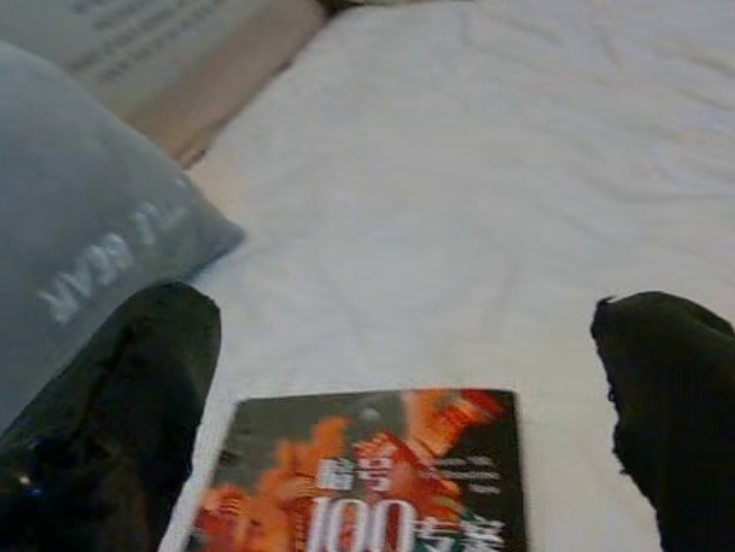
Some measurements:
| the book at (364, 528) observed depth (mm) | 246 |
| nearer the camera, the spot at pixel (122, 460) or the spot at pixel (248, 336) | spot at pixel (122, 460) |
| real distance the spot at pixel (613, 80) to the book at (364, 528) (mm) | 541 |
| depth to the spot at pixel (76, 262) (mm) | 324 |
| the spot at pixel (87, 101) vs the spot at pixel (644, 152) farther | spot at pixel (644, 152) |
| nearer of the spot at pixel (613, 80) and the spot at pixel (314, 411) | spot at pixel (314, 411) |
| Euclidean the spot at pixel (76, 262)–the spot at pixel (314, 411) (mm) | 158 |
